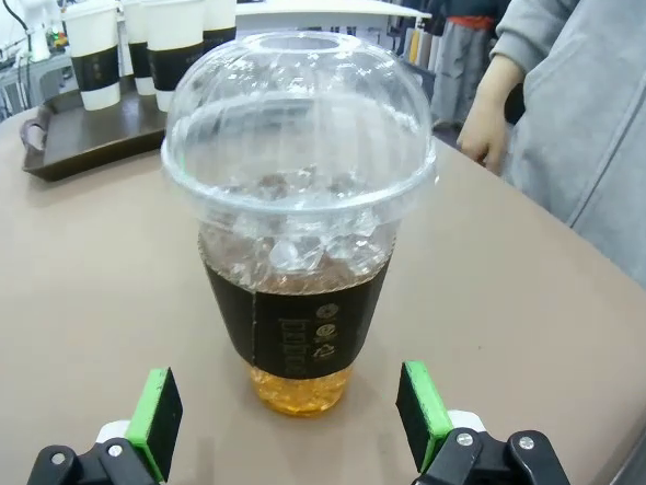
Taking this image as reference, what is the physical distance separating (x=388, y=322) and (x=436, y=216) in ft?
0.45

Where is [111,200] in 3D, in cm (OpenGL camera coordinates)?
(-20.7, 4.1, -34.9)

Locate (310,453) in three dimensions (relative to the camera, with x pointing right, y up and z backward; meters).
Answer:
(-0.007, -0.109, -0.186)

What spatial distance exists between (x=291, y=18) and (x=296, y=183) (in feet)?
6.14

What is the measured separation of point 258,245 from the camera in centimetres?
11.3

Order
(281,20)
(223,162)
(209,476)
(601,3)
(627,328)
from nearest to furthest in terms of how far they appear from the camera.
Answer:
1. (223,162)
2. (209,476)
3. (627,328)
4. (601,3)
5. (281,20)

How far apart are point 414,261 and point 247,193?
0.733 feet

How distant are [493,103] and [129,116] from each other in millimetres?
515

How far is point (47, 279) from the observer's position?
0.27 m

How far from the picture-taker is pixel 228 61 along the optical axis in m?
0.10

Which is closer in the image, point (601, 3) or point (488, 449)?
point (488, 449)

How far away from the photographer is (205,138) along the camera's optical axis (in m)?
0.10

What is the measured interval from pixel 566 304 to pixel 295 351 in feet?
0.79

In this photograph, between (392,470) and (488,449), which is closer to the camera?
(488,449)

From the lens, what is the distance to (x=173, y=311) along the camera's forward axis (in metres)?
0.25

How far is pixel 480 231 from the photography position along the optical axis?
0.34 metres

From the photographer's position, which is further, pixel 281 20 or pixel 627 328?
pixel 281 20

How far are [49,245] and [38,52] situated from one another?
205.5cm

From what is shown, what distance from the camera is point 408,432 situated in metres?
0.11

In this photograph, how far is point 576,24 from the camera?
0.33 m

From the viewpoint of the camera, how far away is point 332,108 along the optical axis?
0.10 meters

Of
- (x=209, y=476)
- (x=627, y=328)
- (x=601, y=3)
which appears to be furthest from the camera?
(x=601, y=3)

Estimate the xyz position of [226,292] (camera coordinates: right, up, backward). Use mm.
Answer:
(-34, -18, -137)
